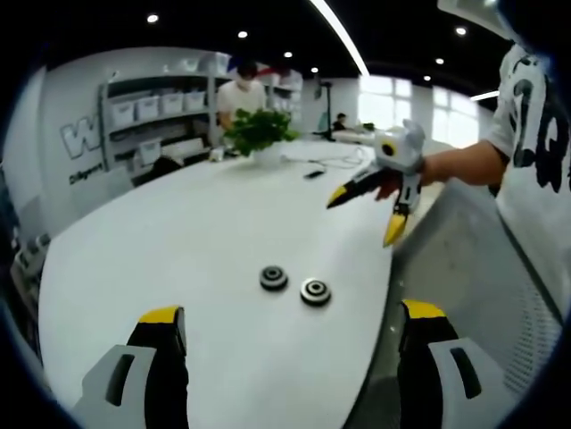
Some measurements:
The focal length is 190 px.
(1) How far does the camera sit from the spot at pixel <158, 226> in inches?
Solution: 17.5
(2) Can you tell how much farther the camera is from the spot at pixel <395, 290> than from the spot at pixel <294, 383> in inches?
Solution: 5.6
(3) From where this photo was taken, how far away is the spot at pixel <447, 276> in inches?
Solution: 7.2
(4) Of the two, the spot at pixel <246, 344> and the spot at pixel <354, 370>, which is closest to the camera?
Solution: spot at pixel <354, 370>
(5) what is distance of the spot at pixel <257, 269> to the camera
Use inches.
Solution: 12.4
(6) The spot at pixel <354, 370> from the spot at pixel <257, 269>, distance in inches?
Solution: 8.8
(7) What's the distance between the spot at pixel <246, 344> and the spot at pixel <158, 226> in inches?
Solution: 16.7
